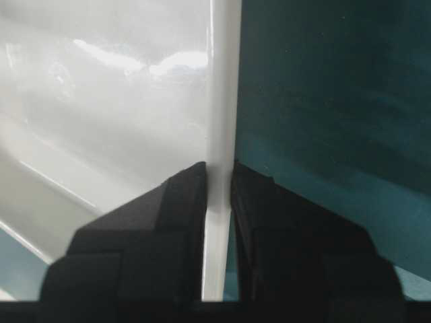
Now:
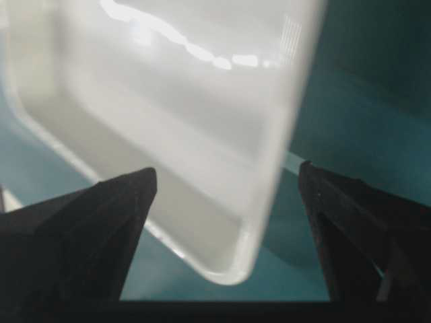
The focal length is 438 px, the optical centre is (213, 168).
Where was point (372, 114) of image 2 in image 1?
[297, 138]
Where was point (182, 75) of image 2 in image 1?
[68, 111]
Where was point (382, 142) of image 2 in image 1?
[316, 171]
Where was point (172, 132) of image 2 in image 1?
[74, 178]
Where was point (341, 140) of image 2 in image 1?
[266, 173]
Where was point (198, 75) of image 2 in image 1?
[85, 110]
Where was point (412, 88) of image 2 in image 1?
[340, 100]
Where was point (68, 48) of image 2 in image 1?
out of view
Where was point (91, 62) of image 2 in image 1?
out of view
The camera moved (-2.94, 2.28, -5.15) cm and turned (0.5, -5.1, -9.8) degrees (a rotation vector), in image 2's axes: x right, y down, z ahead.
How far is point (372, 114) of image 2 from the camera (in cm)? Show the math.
Match in image 1: (297, 138)
Lens distortion: small
With the camera's turn undone = (297, 138) rotated by (-0.5, 5.1, 9.8) degrees = (342, 160)
Shift in y = 160 − 114 = 46 px
Pixels from centre = 160 − 168 = -8 px
Depth = (focal length × move down − pixels from centre × move ahead) ÷ shift = (438 × 2.28 − (-8) × (-5.15)) ÷ 46 = (998.64 − 41.2) ÷ 46 = 957.44 ÷ 46 = 20.8 cm
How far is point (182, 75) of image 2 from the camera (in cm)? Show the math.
Match in image 1: (68, 111)
Lens distortion: small
With the camera's turn undone = (68, 111) rotated by (-0.5, 5.1, 9.8) degrees = (121, 96)
Shift in x = 121 − 182 = -61 px
Pixels from centre = 121 − 213 = -92 px
Depth = (focal length × move right − pixels from centre × move ahead) ÷ shift = (438 × (-2.94) − (-92) × (-5.15)) ÷ (-61) = (-1287.72 − 473.8) ÷ (-61) = -1761.52 ÷ (-61) = 28.9 cm
